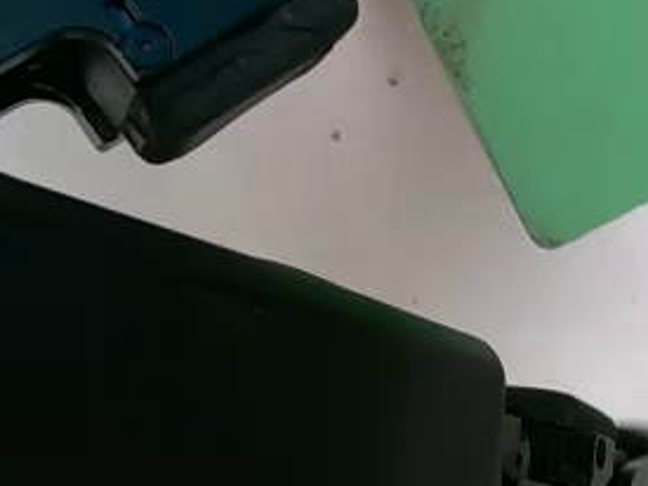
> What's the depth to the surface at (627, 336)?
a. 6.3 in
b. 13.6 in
b. 13.6 in
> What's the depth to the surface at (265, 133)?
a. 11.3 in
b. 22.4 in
a. 11.3 in
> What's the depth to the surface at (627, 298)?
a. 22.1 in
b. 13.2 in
b. 13.2 in
